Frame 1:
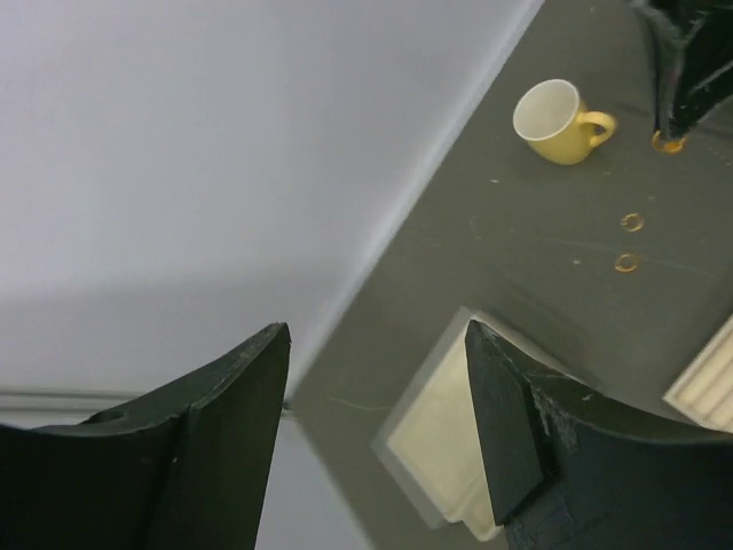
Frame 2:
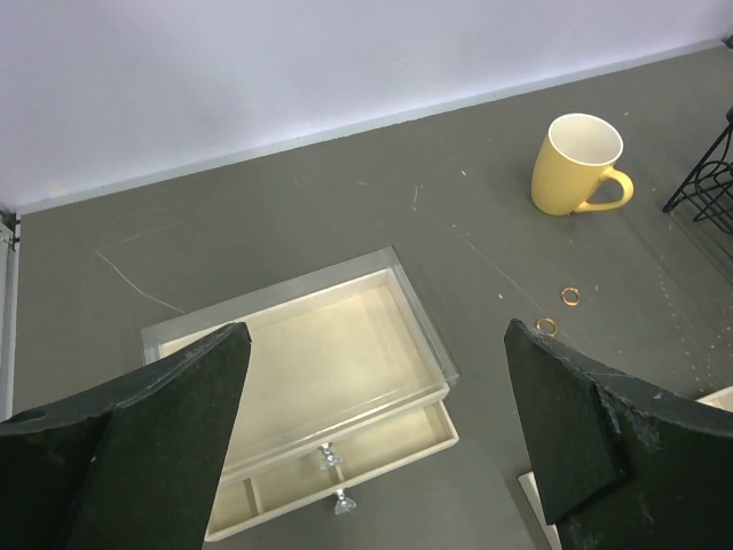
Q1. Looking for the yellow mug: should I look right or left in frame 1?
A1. right

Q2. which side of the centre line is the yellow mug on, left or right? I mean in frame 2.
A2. right

